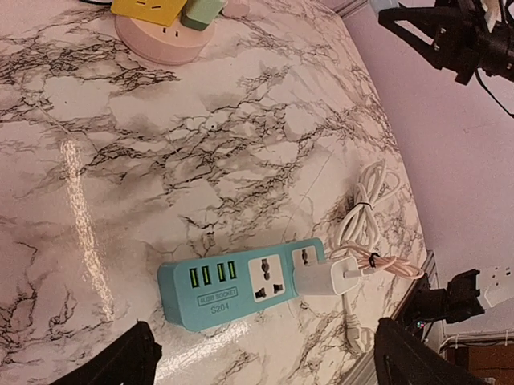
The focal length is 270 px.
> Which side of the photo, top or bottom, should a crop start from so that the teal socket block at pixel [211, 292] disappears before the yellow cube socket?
bottom
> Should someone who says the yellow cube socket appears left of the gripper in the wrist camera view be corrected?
no
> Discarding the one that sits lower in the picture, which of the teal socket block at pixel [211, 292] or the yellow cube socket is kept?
the yellow cube socket
